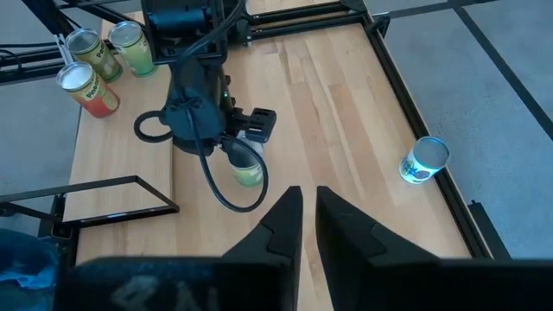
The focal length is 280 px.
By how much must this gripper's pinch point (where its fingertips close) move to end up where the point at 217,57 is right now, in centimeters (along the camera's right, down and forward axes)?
(-7.6, -12.6, 20.2)

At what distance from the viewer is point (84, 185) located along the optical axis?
387mm

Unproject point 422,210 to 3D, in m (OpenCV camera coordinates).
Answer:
(0.281, 0.109, 0.536)

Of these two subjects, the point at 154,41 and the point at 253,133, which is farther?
the point at 253,133

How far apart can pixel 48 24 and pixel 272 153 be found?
55.6 centimetres

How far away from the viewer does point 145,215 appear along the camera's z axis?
541 mm

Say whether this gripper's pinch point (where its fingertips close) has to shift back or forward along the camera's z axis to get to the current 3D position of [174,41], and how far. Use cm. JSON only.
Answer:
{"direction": "forward", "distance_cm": 19.6}

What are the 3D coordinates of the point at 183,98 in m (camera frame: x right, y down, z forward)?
(-0.098, -0.059, 0.295)

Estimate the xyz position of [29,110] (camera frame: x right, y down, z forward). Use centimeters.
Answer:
(-141.0, -24.9, 158.3)

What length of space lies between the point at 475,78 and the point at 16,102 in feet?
9.033

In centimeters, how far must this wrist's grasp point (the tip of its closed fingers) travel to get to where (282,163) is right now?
48.0

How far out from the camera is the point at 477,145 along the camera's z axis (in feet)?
5.014

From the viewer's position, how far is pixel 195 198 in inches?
22.16

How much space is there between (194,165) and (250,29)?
39.2 cm

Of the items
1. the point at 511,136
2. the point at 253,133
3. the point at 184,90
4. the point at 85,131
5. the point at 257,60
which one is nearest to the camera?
the point at 184,90

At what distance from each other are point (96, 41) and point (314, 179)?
0.531 m

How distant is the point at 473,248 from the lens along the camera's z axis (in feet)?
1.622

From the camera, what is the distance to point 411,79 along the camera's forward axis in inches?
68.17

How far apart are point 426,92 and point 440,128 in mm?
255

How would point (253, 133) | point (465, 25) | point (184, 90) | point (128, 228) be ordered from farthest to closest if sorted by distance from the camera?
point (465, 25) → point (128, 228) → point (253, 133) → point (184, 90)

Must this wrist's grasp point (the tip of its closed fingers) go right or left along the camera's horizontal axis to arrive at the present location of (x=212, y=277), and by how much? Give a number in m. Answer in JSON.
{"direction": "left", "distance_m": 0.019}

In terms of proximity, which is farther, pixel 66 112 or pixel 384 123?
pixel 66 112

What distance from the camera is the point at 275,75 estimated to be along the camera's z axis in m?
0.693

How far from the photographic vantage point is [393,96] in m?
0.652

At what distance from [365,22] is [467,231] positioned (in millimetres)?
560

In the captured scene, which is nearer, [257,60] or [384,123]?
[384,123]

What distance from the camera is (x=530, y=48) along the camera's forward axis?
181.0 cm
